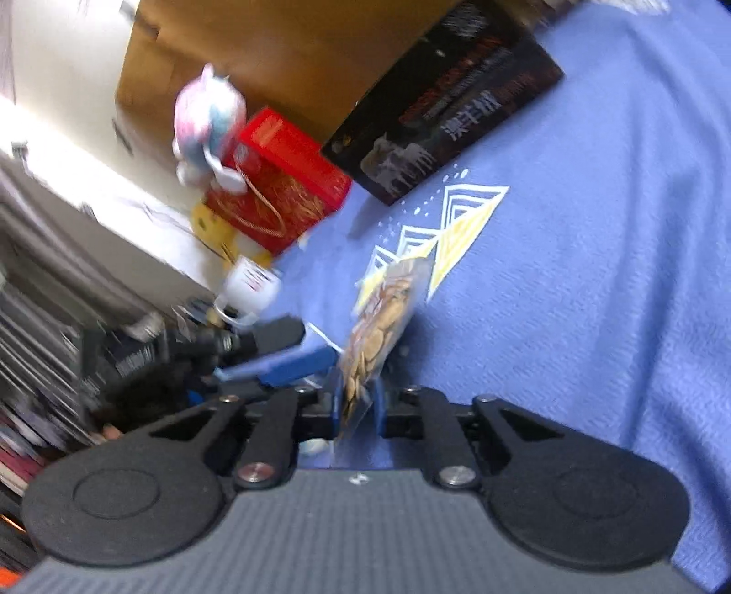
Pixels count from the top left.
How far is the surface at (267,259) to the surface at (178,77), in cm?
Answer: The surface at (178,77) lies at a distance from the surface at (267,259) of about 41.1cm.
How far is the surface at (225,431) to the surface at (335,85), in cm?
Answer: The surface at (335,85) lies at a distance from the surface at (225,431) of about 51.6cm.
How far is the surface at (254,102) to the surface at (271,231), in cm?
Answer: The surface at (271,231) lies at a distance from the surface at (254,102) of about 24.0cm.
quick check: the surface at (335,85) or the surface at (544,164) closer to cam?
Answer: Between the surface at (544,164) and the surface at (335,85), the nearer to the camera turns out to be the surface at (544,164).
Estimate the camera's range to the surface at (267,259). In cm, please.
Answer: The distance from the camera to the surface at (267,259) comes out to 65.3cm.
How far off is the surface at (225,431) from whoever took this picture, in cm?
Answer: The surface at (225,431) sits 7.2cm from the camera.
Quick one: depth of the surface at (254,102), in cm?
Answer: The image puts the surface at (254,102) at a depth of 50.5cm.
distance camera the surface at (178,77)
In cm, please.
Answer: The surface at (178,77) sits 47.8cm from the camera.
